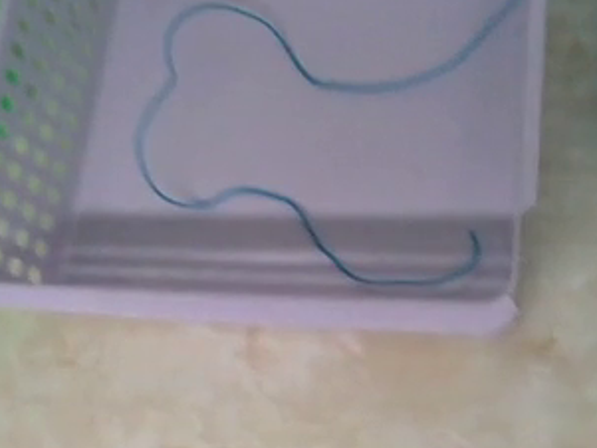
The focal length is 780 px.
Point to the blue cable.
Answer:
(350,88)

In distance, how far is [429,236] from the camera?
1.200 ft

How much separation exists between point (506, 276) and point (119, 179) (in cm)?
21.1

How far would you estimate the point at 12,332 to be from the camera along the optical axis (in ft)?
1.363

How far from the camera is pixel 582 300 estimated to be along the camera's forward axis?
33.8 cm

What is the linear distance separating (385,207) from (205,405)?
0.129m

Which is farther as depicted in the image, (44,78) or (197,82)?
(197,82)

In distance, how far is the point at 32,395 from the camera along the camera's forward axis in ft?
1.307

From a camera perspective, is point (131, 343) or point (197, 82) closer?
point (131, 343)

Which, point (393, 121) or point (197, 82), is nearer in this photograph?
point (393, 121)

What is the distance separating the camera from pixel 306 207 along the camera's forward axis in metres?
0.390

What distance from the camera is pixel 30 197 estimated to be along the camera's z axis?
0.396 m

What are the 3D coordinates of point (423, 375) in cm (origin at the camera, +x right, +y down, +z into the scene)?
(5.6, 6.8, 34.6)

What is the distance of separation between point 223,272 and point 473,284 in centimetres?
12.3

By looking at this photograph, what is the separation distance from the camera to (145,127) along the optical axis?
435 millimetres

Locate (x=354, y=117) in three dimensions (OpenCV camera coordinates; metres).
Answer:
(0.028, -0.053, 0.400)

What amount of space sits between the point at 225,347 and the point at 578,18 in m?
0.236

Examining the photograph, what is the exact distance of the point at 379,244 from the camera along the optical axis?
37.2 centimetres
